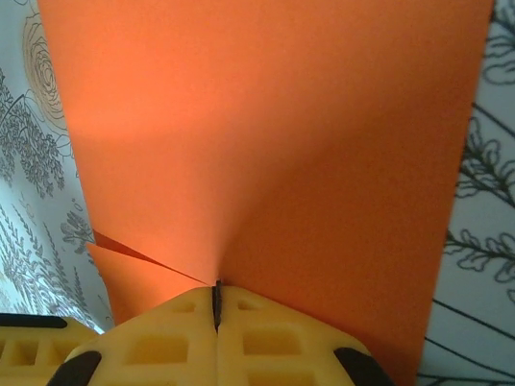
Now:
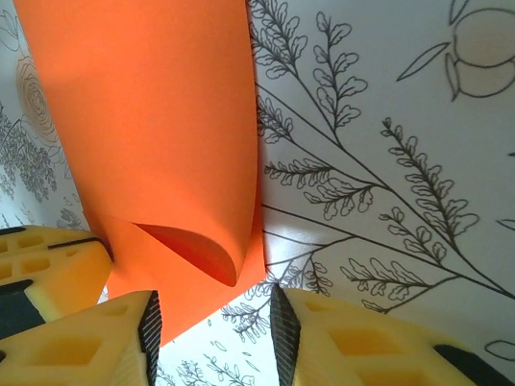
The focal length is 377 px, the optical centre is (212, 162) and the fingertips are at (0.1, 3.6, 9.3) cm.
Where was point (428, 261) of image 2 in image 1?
out of view
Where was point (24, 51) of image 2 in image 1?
[34, 7]
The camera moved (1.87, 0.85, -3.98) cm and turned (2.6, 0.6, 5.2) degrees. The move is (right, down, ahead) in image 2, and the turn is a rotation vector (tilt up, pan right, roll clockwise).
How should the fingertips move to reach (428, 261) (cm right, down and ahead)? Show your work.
Same point in image 1: out of view, so can't triangulate
Depth by eye ≈ 7.4 cm
Right of the camera = (x - centre x) × depth / focal length = (428 - 212) × 7.4 / 377 = 4.2 cm
Down from the camera = (y - centre y) × depth / focal length = (261 - 162) × 7.4 / 377 = 1.9 cm
From the fingertips = (right, down, depth) - fingertips = (4.2, 1.9, 7.4) - (0.1, 3.6, 9.3) = (4.1, -1.7, -1.9) cm
If I closed now, would that point be between the fingertips? no
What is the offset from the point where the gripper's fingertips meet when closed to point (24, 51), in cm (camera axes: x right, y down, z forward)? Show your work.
Same point in image 1: (34, 7)
Lens distortion: small
Without the rotation = (34, 7) rotated by (-2.6, -0.6, -5.2) degrees = (20, 43)
Parallax in y = 43 - 51 = -8 px, too small to triangulate
Depth by eye ≈ 15.9 cm
Right of the camera = (x - centre x) × depth / focal length = (24 - 212) × 15.9 / 377 = -7.9 cm
Down from the camera = (y - centre y) × depth / focal length = (51 - 162) × 15.9 / 377 = -4.7 cm
From the fingertips = (right, down, depth) - fingertips = (-7.9, -4.7, 15.9) - (0.1, 3.6, 9.3) = (-8.0, -8.3, 6.6) cm
If I closed now, would that point be between the fingertips? no
